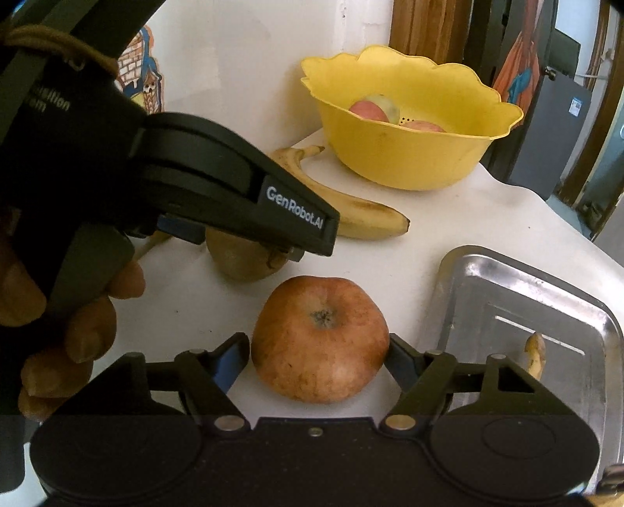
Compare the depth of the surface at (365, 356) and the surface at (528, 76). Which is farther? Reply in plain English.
The surface at (528, 76) lies farther out.
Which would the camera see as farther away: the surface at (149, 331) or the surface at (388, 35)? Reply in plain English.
The surface at (388, 35), I'd say.
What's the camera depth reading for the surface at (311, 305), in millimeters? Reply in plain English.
The camera is 115 mm from the surface at (311, 305).
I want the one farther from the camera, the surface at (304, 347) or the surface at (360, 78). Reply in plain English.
My answer is the surface at (360, 78).
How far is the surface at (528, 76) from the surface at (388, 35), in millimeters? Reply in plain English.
Looks like 747 mm.
